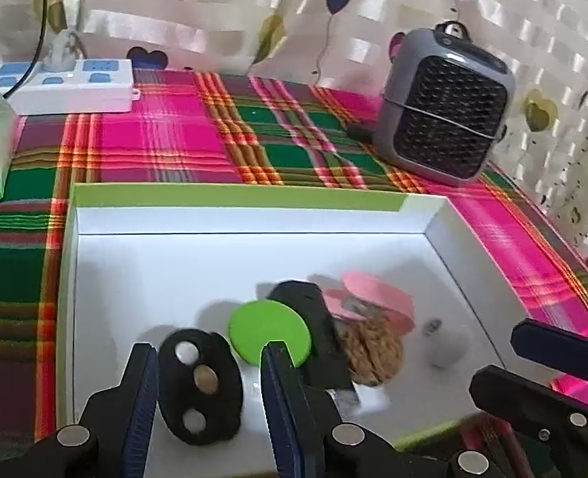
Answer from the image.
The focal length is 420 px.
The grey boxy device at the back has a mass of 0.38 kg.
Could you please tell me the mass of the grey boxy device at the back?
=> The grey boxy device has a mass of 0.38 kg.
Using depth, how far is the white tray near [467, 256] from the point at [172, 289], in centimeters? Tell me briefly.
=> Just about 19 centimeters.
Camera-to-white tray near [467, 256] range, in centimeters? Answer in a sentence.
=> It's 27 centimeters away.
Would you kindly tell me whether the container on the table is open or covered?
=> Open at the top
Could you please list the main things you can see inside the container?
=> Green disc, black objects, pink item, brown bumpy item, translucent item
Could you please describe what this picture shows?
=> A white, green-rimmed tray of small assorted objects sits on a bright plaid cloth, with a grey boxy device behind it and dark gripper fingers in the foreground.
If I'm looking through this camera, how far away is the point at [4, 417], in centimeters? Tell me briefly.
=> About 12 centimeters.
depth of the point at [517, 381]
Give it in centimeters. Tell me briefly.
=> Depth: 13 centimeters.
